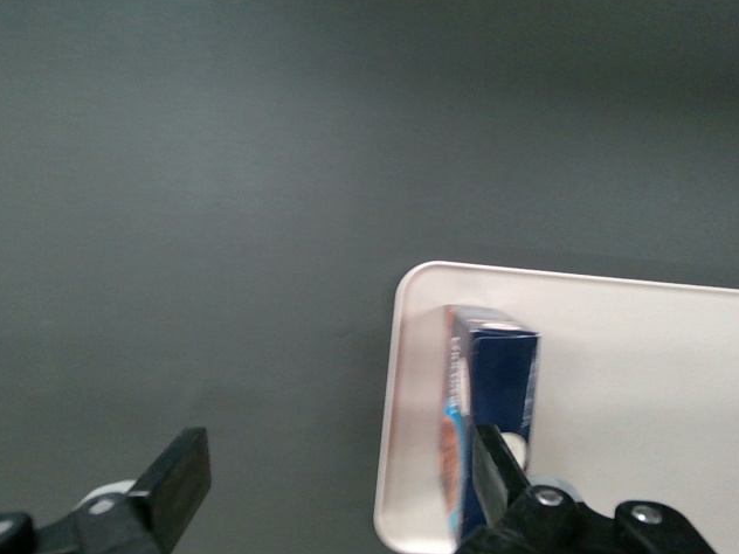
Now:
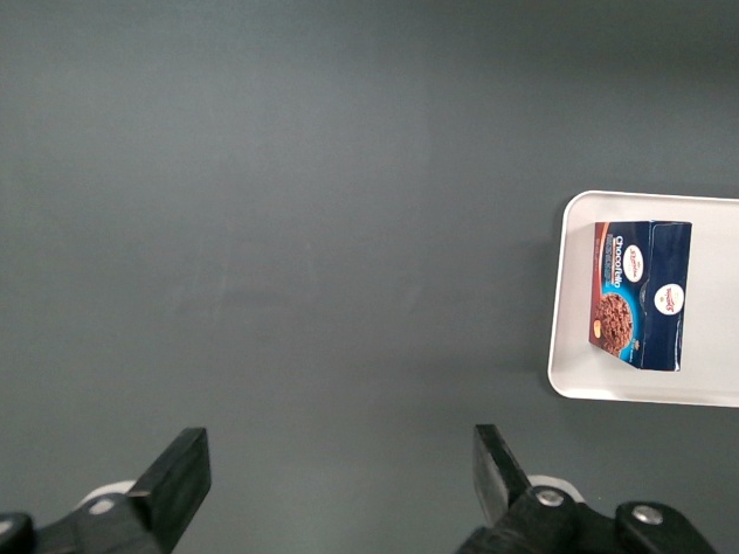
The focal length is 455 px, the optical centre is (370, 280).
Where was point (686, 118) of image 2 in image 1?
[574, 164]
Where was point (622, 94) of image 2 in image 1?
[484, 126]
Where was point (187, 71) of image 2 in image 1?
out of view
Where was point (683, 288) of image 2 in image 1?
[524, 436]
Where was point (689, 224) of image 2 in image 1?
[533, 339]
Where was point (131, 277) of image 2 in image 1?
out of view
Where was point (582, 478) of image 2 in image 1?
out of view
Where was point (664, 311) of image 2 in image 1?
hidden
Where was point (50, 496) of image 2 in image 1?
out of view
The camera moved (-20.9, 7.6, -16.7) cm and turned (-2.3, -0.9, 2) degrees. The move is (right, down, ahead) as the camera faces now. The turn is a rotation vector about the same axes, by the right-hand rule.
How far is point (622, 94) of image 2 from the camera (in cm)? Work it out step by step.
In image 1: (484, 126)
Lens distortion: small
Corrected for the turn = (484, 126) rotated by (2.3, 0.9, -2) degrees = (487, 101)
Parallax in x = 487 - 622 = -135 px
Pixels from centre = 487 - 370 = 117 px
Depth = (focal length × move right - pixels from centre × move ahead) / parallax = (455 × (-20.9) - 117 × (-16.7)) / (-135) = (-9509.5 - (-1953.9)) / (-135) = -7555.6 / (-135) = 56.0 cm
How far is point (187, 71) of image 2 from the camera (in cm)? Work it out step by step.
In image 1: out of view, so can't triangulate
Depth ≈ 55.4 cm
